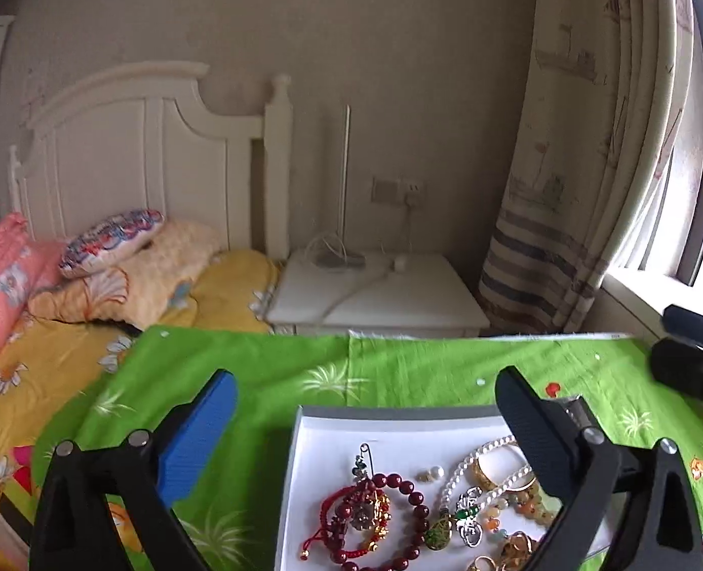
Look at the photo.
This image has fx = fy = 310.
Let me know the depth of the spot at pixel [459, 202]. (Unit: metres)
Around 0.987 metres.

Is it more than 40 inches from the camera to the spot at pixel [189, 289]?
No.

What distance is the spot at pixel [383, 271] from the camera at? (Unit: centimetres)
Around 90.9 centimetres.

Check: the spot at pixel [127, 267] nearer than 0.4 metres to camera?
No.

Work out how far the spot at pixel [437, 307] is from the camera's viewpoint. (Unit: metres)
Around 0.759 metres.

